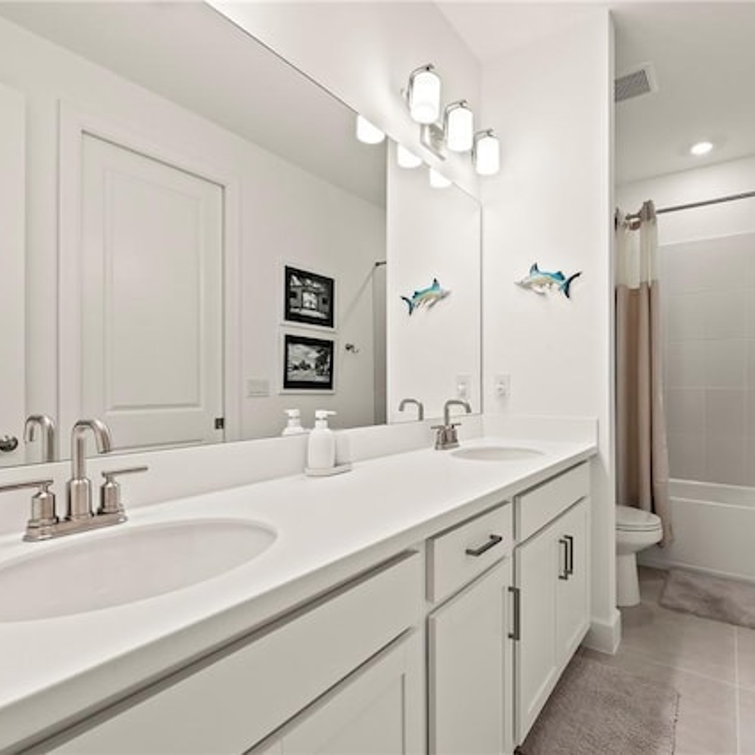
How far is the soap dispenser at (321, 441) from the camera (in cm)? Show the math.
Opposite edges: (320, 409), (320, 471)
True span ~ 16.4 cm
Span in the image = 471 - 409 = 62 px
Focal length ~ 470 px
Distance = focal length * true span / span in the image = 470 * 16.4 / 62 = 124.3 cm
